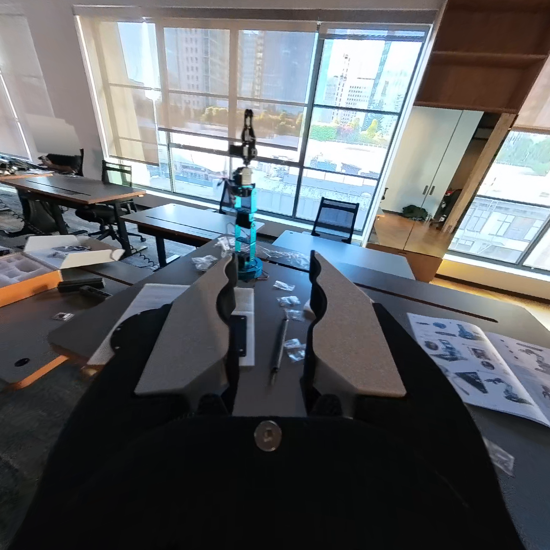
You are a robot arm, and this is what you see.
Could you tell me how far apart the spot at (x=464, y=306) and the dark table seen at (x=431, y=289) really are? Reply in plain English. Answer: The distance is about 108 millimetres.
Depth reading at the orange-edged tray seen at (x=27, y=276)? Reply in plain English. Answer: Looks like 1087 millimetres.
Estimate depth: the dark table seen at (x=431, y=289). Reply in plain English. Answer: The dark table seen at (x=431, y=289) sits about 861 millimetres away.
